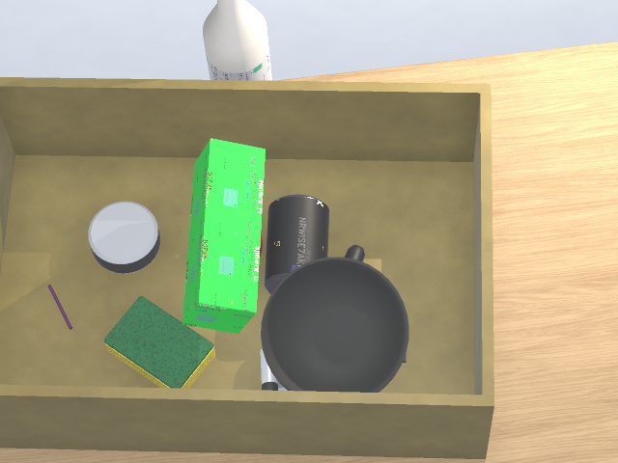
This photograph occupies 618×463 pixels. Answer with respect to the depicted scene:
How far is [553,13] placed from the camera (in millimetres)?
2786

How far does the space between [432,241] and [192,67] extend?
77.9cm

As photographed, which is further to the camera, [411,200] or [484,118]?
[411,200]

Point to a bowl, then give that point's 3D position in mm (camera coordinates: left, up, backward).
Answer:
(334, 328), at (-29, -110, -2017)

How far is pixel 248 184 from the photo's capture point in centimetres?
203.8

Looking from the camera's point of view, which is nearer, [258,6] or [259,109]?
[259,109]

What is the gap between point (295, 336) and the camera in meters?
2.018

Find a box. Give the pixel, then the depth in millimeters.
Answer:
(224,236), 2000 millimeters

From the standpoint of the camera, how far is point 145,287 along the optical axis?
2.143 metres

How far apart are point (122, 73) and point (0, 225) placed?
695 millimetres

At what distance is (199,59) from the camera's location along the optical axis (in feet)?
9.148

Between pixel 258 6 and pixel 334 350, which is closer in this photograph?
pixel 334 350

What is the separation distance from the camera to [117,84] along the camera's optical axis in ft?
6.817

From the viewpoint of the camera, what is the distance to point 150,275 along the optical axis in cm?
215.0

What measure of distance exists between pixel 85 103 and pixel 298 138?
0.263 meters

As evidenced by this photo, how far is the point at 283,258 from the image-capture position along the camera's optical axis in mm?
2075

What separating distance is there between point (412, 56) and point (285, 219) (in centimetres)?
82.3

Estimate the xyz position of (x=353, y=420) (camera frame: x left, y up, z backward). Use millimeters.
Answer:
(-49, -206, -1935)

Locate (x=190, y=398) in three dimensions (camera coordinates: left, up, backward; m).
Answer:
(0.127, -0.179, -1.898)
